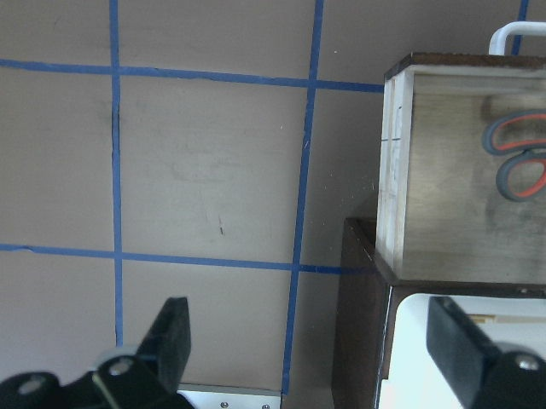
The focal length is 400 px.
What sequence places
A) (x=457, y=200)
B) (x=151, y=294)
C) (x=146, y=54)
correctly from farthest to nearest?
(x=151, y=294) → (x=146, y=54) → (x=457, y=200)

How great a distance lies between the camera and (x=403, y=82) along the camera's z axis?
332 millimetres

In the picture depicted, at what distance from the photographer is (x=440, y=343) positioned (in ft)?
0.428

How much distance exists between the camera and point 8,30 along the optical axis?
472 mm

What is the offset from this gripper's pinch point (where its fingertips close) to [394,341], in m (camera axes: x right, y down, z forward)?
(0.080, 0.072, 0.160)

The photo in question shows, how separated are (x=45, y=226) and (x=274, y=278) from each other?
311mm

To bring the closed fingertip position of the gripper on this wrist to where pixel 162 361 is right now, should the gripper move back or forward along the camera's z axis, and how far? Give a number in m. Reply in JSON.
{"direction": "back", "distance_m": 0.047}

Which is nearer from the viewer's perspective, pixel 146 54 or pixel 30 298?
pixel 146 54

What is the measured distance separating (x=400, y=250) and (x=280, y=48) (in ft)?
0.922

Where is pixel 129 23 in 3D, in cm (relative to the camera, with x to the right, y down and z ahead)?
(-17.8, -21.3, 47.0)

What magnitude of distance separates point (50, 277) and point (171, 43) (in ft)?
1.150

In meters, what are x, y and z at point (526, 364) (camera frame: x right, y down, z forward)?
(0.059, 0.038, 0.094)

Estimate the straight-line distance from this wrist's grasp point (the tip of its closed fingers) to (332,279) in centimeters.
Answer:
39.2

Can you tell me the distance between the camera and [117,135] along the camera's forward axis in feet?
1.639

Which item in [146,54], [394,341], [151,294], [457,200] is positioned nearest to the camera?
[394,341]

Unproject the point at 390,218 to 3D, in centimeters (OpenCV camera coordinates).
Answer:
(9.9, 1.4, 36.0)

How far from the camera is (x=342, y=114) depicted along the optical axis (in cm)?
49.3

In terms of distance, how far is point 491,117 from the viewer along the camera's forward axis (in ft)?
1.248

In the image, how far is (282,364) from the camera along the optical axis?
0.569m

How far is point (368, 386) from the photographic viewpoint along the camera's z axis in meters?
0.359

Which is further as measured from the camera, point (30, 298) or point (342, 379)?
point (30, 298)

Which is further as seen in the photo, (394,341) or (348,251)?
(348,251)

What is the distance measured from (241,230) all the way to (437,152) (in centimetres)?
26.2

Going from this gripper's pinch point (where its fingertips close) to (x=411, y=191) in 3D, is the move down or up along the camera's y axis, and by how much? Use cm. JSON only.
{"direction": "up", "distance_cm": 5.0}

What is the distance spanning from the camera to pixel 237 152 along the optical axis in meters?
0.504

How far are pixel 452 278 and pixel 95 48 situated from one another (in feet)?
1.570

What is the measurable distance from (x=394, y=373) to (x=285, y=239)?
9.42 inches
